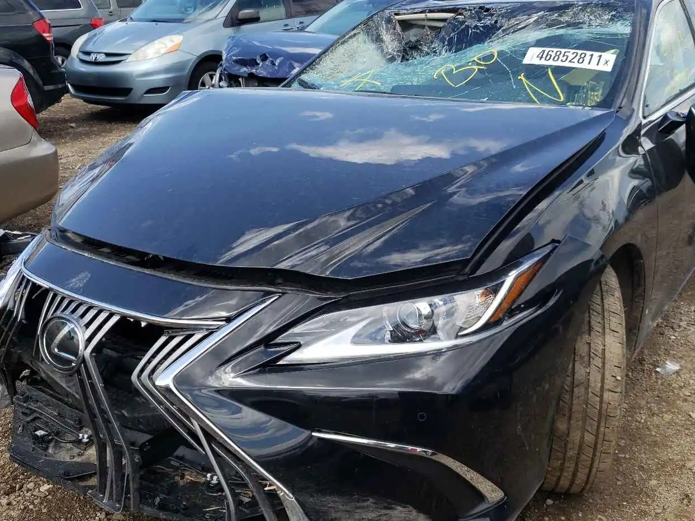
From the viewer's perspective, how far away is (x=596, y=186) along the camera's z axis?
6.33 ft

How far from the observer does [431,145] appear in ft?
6.82

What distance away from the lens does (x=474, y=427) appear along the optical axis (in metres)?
1.52

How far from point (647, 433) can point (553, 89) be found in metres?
1.32

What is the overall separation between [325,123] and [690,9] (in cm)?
207

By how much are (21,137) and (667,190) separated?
3.31 m

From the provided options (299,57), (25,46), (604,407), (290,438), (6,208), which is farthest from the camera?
(25,46)

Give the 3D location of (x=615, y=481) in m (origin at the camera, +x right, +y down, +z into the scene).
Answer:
(0.90, 0.74, 2.25)

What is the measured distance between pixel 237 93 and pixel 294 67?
11.0 feet

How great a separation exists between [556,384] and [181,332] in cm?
93

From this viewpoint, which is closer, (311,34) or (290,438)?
(290,438)

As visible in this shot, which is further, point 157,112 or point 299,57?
point 299,57

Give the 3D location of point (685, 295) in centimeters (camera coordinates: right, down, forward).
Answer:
(182, 19, 362)

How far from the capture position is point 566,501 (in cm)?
215

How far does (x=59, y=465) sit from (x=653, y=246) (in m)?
1.96

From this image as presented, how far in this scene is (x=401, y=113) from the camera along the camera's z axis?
2.38 metres

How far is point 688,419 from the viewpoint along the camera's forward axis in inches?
101

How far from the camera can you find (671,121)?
2379 mm

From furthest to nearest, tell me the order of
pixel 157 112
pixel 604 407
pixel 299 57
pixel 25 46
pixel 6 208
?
pixel 25 46, pixel 299 57, pixel 6 208, pixel 157 112, pixel 604 407

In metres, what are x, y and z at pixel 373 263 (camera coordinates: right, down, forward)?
(0.06, 0.01, 1.62)

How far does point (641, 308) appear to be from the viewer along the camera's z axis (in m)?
2.36

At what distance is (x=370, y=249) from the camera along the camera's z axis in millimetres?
1652

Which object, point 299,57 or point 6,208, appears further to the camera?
point 299,57
